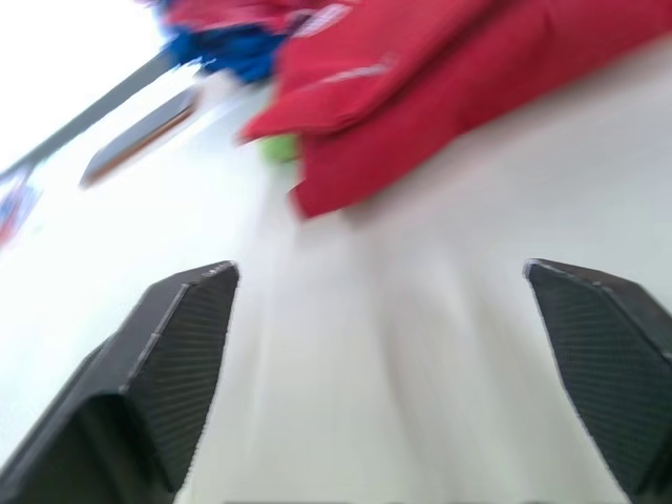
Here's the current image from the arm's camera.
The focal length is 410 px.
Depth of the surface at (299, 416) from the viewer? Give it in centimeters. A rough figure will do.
14 cm.

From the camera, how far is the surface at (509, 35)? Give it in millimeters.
140 mm.

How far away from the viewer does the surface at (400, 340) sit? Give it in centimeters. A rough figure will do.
14 cm.

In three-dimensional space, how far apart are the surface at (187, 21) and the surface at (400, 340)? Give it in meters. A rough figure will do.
0.31 m.

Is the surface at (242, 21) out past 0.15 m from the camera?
Yes.

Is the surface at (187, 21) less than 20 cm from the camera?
No.

